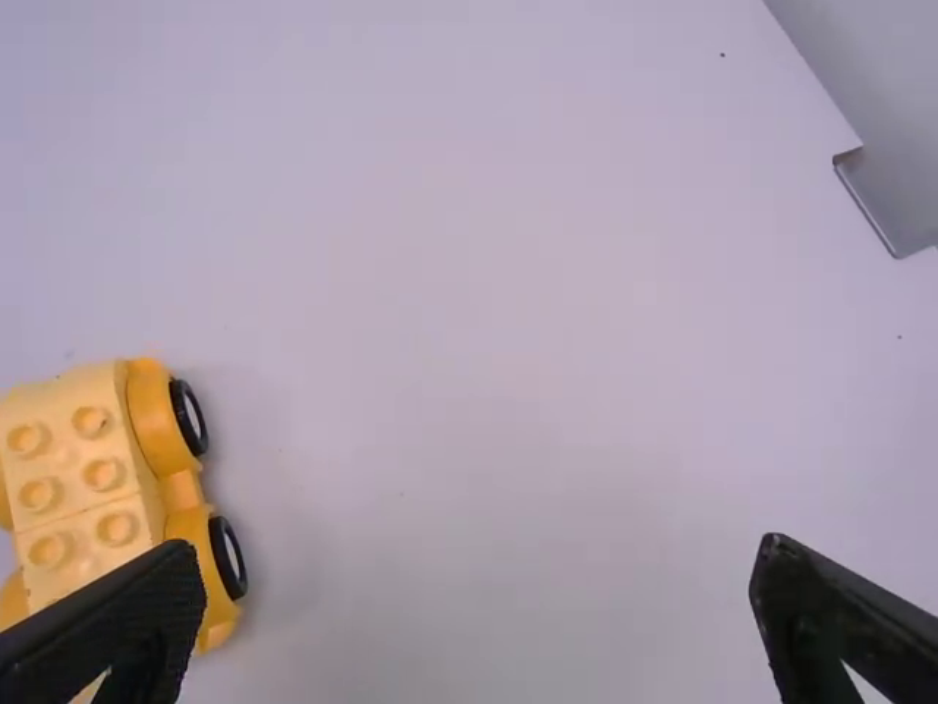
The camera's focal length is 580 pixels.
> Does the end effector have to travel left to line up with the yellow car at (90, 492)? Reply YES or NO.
YES.
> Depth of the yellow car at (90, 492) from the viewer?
15.7 cm.
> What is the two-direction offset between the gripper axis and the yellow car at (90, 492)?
10.6 cm to the left, 2.9 cm down.
